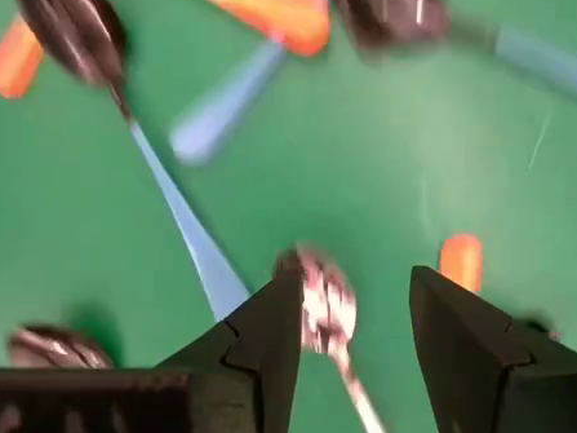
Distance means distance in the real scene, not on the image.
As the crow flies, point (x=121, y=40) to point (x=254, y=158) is 3.5 in.
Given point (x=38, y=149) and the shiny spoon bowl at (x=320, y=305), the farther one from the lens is point (x=38, y=149).
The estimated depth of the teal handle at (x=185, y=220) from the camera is 8.3 in.
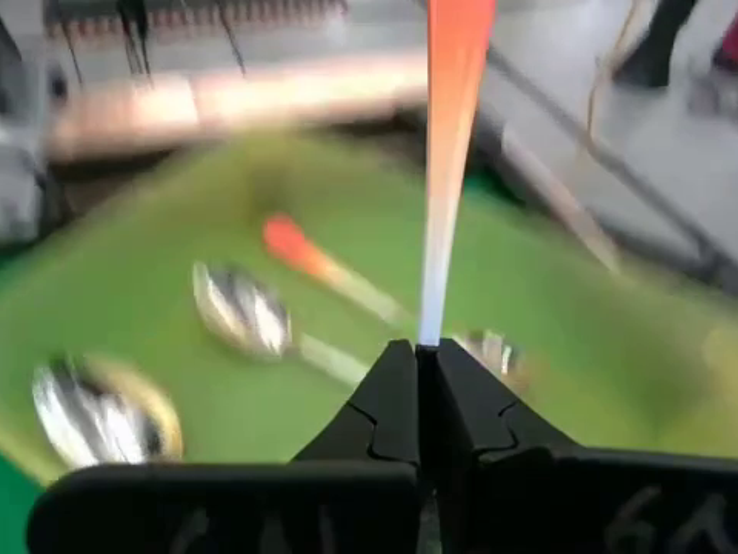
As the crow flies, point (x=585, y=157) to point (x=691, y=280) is 52.9 in.
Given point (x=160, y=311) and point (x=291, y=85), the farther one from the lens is point (x=291, y=85).
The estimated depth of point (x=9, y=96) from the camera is 12.9 in.
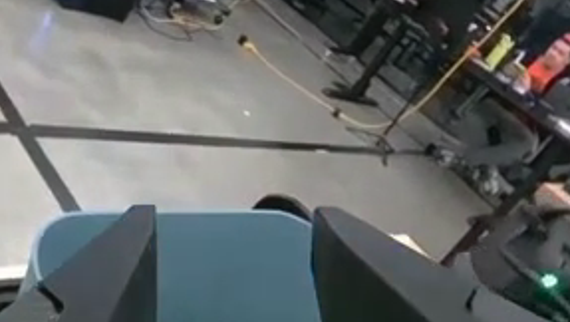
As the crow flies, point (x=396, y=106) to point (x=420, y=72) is 11.9 in.
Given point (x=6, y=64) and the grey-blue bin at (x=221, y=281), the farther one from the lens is point (x=6, y=64).
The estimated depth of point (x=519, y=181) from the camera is 158.5 in.
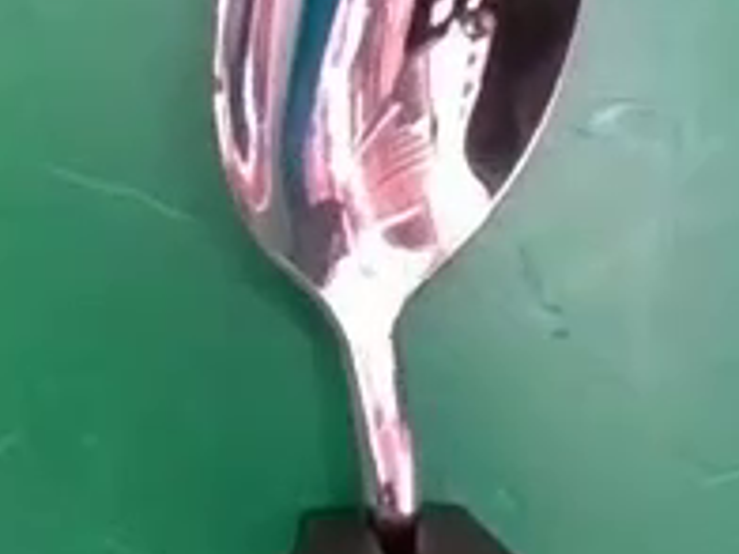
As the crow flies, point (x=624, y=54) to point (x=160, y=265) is 1.7 in.
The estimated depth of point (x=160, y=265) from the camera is 4.2 in.
